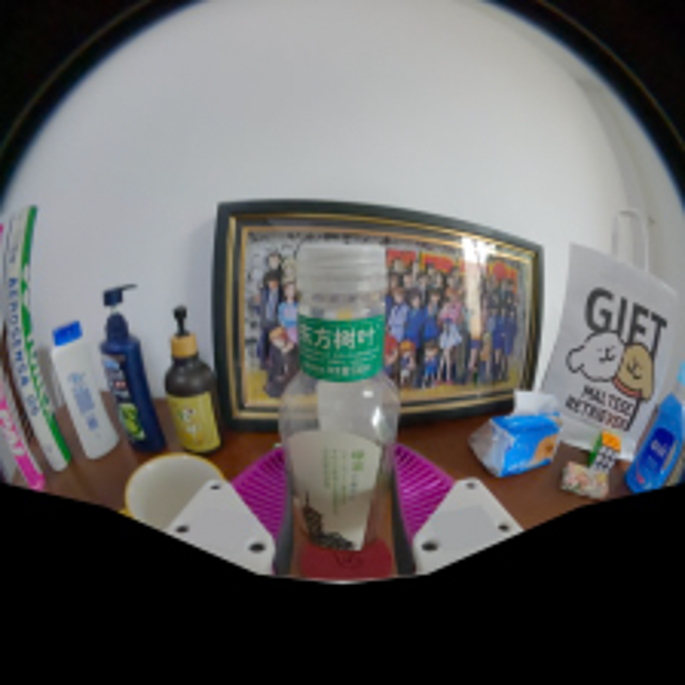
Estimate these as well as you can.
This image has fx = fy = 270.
the spot at pixel (194, 328) vs the spot at pixel (230, 178) nearer: the spot at pixel (230, 178)
distance camera to the spot at pixel (185, 267): 0.380 m
the spot at pixel (126, 405)/the spot at pixel (200, 181) farther from lens: the spot at pixel (200, 181)
the spot at pixel (524, 288) vs the spot at pixel (252, 194) nearer: the spot at pixel (252, 194)
the spot at pixel (126, 405) / the spot at pixel (194, 328) distance: 0.190 m
